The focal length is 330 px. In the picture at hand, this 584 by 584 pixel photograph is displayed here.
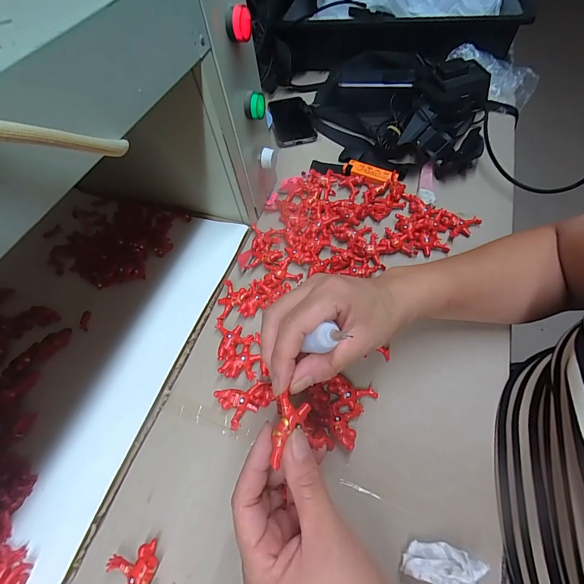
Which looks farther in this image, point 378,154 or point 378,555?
point 378,154

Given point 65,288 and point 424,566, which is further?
point 65,288

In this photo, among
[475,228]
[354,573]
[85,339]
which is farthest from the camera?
[475,228]

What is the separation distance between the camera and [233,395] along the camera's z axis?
32.3 centimetres

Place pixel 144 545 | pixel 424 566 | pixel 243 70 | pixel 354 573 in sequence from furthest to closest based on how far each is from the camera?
pixel 243 70 > pixel 144 545 > pixel 424 566 > pixel 354 573

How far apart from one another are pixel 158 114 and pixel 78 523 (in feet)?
1.213

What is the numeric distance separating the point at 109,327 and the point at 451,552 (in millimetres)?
373

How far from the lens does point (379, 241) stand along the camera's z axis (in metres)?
0.408

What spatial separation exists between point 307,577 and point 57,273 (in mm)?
418

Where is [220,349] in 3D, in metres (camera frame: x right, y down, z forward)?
(-0.074, 0.058, 0.348)

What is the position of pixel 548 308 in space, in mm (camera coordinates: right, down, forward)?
(250, 14, 316)

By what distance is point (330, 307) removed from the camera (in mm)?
222

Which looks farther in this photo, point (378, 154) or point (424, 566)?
point (378, 154)

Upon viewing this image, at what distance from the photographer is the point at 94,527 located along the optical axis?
284mm

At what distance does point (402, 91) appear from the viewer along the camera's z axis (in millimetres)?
507

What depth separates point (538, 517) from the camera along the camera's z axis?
0.899 ft

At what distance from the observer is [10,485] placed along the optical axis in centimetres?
29.0

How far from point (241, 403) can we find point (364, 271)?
0.637 feet

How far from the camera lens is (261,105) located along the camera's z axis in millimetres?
344

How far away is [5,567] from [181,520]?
0.125 metres

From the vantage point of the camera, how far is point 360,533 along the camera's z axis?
0.275 metres

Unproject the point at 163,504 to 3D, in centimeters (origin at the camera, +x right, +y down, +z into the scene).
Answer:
(-11.0, 17.9, 29.9)

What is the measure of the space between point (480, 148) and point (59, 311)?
0.581 m
